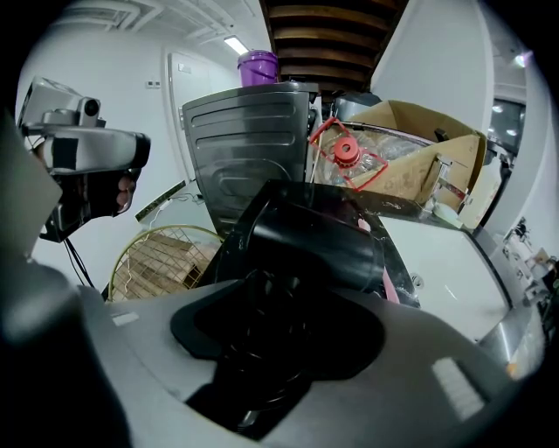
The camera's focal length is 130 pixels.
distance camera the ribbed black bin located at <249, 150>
46 centimeters
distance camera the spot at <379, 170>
29 centimeters
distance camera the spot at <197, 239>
98 centimeters
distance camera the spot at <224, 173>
54 centimeters
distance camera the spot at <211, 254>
86 centimeters
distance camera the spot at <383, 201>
31 centimeters
